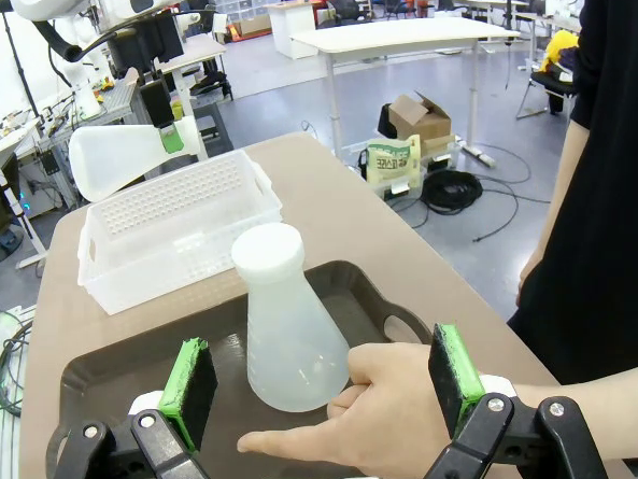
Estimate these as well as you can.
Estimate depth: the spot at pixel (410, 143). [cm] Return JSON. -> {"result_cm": 180.7}
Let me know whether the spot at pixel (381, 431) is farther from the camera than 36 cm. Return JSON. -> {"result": false}
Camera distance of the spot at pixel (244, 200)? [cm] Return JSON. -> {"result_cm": 64.9}
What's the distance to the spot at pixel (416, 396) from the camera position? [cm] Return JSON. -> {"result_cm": 18.0}
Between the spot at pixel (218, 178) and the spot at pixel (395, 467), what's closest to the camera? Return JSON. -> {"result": "spot at pixel (395, 467)"}
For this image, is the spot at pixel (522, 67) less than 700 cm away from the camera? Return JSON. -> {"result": true}
